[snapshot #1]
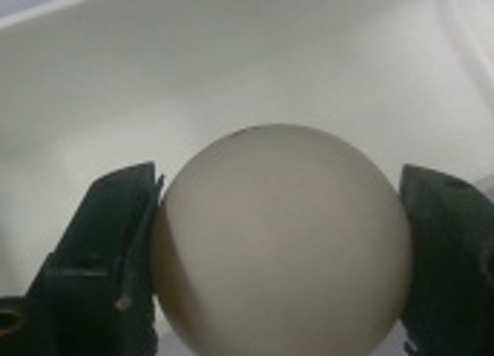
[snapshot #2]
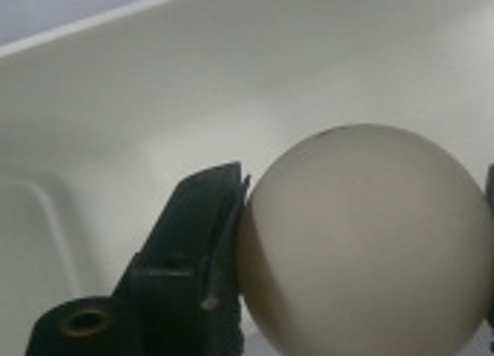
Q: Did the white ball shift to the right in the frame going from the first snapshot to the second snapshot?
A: yes
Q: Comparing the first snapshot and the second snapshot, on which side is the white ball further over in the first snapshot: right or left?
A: left
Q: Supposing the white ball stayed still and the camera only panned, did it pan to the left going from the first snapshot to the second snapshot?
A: yes
